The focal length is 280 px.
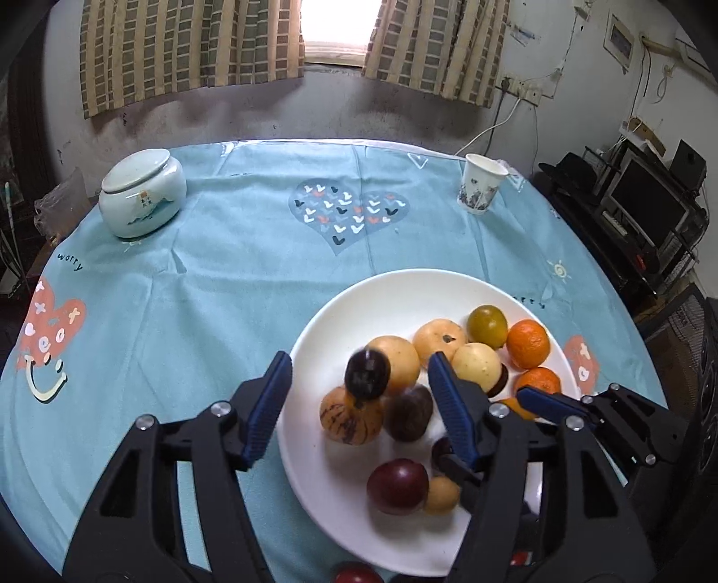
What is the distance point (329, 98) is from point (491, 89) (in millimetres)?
565

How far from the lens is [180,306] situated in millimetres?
223

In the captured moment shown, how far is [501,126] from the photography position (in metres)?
0.892

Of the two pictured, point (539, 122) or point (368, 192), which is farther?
point (539, 122)

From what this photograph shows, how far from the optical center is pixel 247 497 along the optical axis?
0.135 m

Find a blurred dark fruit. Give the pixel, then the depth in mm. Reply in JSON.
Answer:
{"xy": [366, 374], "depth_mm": 148}

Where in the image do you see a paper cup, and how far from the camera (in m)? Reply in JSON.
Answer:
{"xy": [483, 188], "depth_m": 0.369}

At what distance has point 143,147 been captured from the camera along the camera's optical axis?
73.7cm

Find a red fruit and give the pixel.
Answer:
(357,574)

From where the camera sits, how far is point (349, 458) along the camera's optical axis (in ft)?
0.534

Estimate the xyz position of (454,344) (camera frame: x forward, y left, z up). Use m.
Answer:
(0.201, -0.074, -0.046)

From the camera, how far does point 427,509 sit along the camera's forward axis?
13.0 cm

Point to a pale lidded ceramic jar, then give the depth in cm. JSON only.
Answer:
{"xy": [143, 197], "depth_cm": 24.1}

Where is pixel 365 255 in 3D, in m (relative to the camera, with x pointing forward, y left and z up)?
(0.309, -0.008, 0.033)

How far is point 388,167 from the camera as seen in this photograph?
1.482 ft

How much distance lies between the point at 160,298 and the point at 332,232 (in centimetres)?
21.1

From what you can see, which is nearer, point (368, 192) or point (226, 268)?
point (226, 268)

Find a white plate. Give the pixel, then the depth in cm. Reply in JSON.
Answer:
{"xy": [359, 309], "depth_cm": 22.4}

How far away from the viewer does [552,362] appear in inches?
8.30

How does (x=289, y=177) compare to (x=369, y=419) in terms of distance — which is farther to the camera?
(x=289, y=177)

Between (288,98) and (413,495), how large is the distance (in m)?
1.035

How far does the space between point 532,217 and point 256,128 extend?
91.0cm
